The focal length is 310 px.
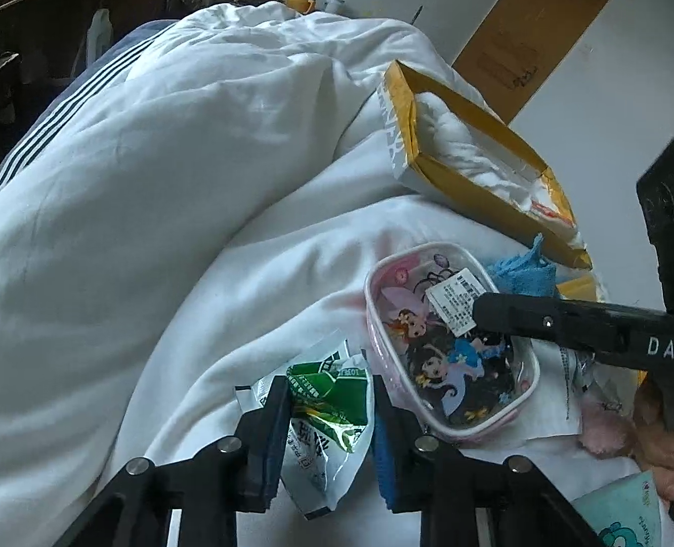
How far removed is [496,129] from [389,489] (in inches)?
16.86

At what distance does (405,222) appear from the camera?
0.19m

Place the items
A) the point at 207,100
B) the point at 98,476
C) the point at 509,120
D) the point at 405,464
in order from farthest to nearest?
the point at 509,120 → the point at 207,100 → the point at 98,476 → the point at 405,464

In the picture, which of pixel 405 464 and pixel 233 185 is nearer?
pixel 405 464

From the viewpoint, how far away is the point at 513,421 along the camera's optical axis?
4.88 inches

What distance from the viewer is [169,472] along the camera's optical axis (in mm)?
61

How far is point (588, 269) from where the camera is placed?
0.949 feet

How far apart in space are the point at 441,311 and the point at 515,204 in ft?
0.51

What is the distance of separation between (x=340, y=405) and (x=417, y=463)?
0.151 feet

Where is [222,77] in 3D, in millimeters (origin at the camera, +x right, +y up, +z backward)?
(-97, 174, -218)

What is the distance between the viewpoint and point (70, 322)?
11.8 cm

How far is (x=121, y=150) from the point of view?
0.14m

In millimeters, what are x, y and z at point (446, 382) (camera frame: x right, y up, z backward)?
(50, -48, -128)

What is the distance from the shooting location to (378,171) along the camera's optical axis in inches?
9.57

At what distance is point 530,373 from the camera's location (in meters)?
0.13

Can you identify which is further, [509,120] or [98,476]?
[509,120]

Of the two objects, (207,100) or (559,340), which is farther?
(207,100)

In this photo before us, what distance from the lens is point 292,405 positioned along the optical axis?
0.11 metres

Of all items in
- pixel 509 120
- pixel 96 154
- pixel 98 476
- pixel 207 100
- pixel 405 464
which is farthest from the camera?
pixel 509 120

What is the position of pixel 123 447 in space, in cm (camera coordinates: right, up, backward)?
(-11.0, -8.7, -11.3)

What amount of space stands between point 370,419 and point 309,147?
21.5 centimetres

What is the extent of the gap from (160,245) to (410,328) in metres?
0.14
